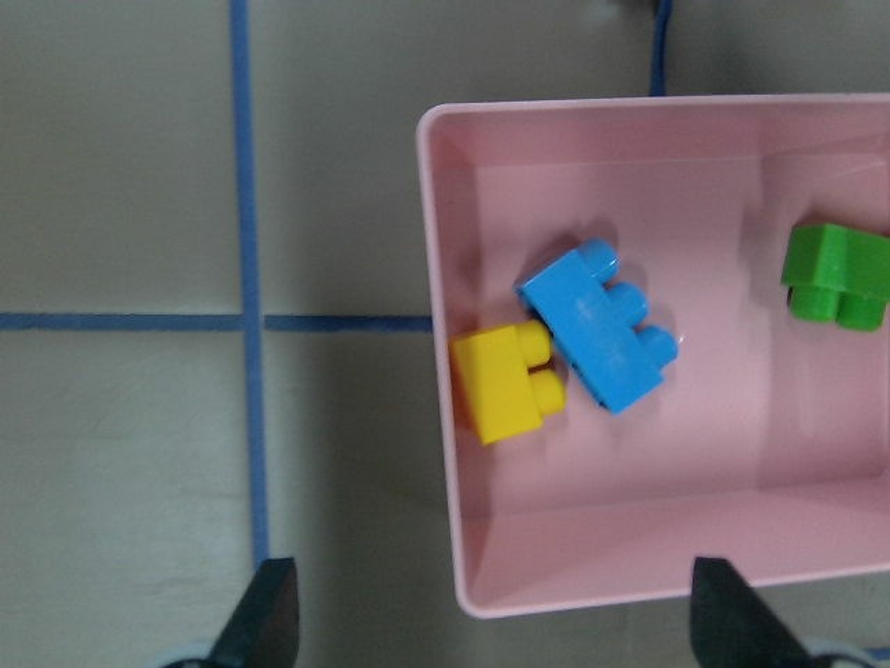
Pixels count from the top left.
> Tap the green block located at column 836, row 272 on its side farthest from the light-blue block located at column 591, row 319. Does it scoot right or left as the camera sees it?
1) right 2) left
2)
> For the quickest grab of the green block located at column 836, row 272, should the gripper parked at the left or right edge of the picture be used?
1) left 2) right
2)
> Suppose the light-blue block located at column 591, row 319 gets flicked horizontally so it leaves the picture as soon as possible. Does it go right or left?
1) left 2) right
2)
